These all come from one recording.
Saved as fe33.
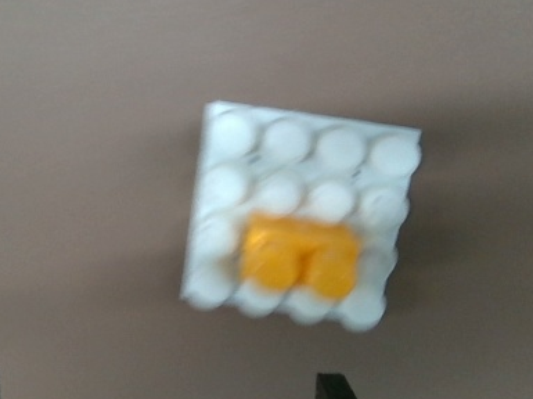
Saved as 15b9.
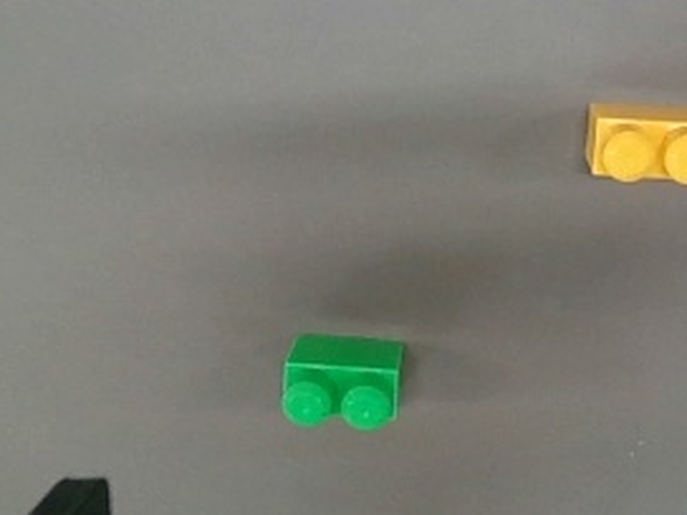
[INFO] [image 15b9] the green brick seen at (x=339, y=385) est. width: 4.5 centimeters
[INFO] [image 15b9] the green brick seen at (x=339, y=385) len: 6.4 centimeters
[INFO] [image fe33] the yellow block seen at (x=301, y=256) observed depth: 29.6 centimeters
